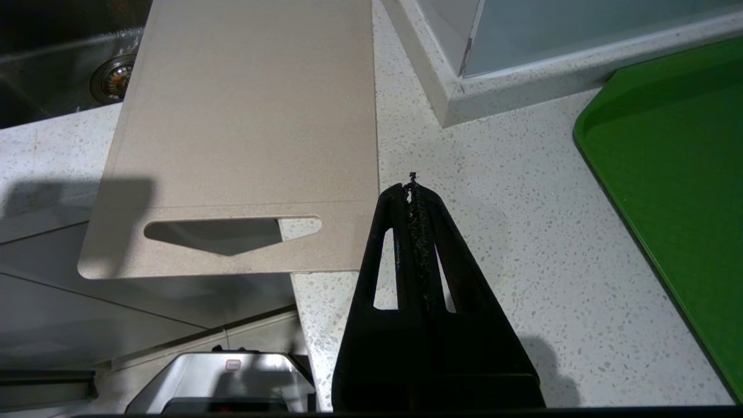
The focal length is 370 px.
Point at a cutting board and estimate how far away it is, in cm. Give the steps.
Position in the image: (244, 146)
Opposite edges: (113, 139), (375, 139)
Size in the image = 375 - 113 = 262 px
Actual size: about 25.1 cm
Depth = focal length * actual size / size in the image = 370 * 25.1 / 262 = 35.4 cm
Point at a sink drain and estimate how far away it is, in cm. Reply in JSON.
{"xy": [109, 80], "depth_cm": 71.4}
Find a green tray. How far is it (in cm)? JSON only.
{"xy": [659, 126], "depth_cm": 34.4}
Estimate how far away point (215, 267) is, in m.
0.303
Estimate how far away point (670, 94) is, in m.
0.350
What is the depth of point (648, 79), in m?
0.339
